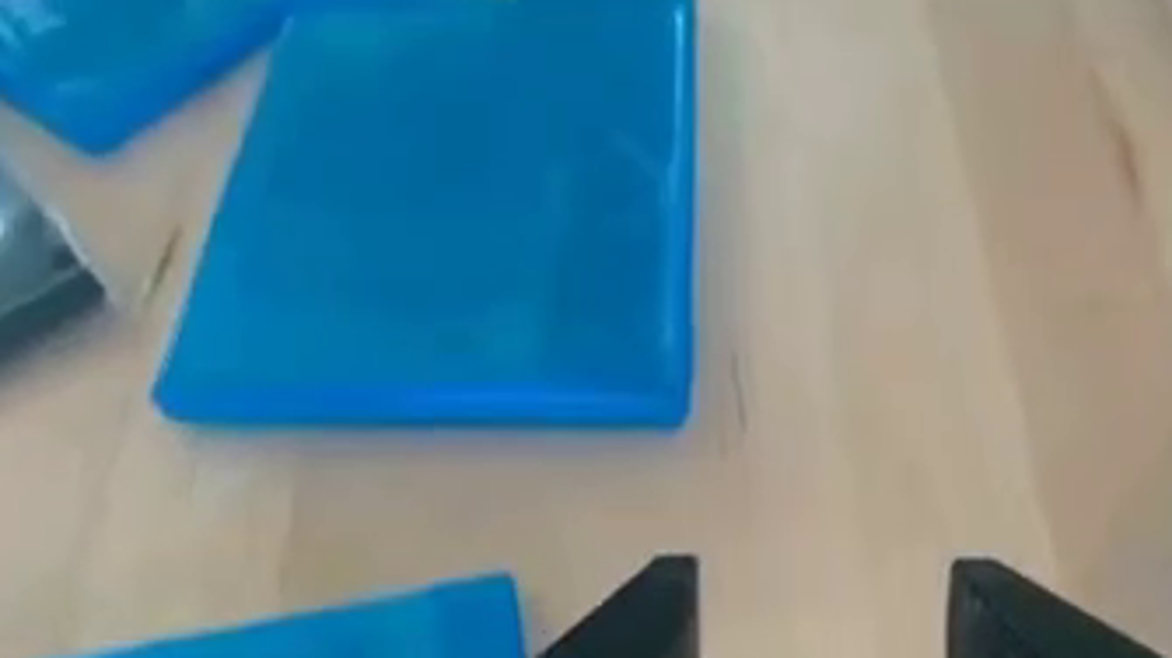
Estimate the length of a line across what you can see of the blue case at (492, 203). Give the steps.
Physical size ≈ 13.7 cm
Edges: (222, 203), (694, 203)
Apparent size = 694 - 222 = 472 px
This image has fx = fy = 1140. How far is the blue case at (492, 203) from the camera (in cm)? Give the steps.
Distance = focal length * physical size / apparent size = 1140 * 13.7 / 472 = 33.1 cm
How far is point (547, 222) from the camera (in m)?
0.33
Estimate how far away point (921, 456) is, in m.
0.29
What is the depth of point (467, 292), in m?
0.31
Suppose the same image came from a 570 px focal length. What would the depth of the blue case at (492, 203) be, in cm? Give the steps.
Distance = focal length * physical size / apparent size = 570 * 13.7 / 472 = 16.5 cm
